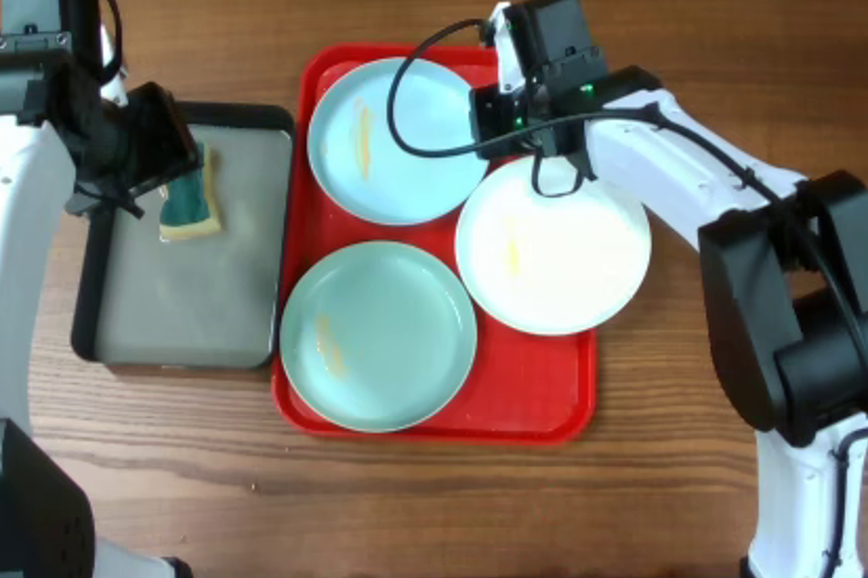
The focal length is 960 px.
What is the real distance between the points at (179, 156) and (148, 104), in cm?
4.6
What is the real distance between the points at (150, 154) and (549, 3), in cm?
32.1
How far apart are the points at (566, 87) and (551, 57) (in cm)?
2.6
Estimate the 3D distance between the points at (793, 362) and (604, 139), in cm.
21.6
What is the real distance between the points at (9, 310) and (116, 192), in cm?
25.7
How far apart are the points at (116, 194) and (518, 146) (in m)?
0.355
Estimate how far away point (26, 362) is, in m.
0.478
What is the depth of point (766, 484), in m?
0.627
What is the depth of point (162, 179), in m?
0.716
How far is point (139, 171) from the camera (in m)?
0.701
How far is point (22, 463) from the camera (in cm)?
41.8
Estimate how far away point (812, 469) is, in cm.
57.1
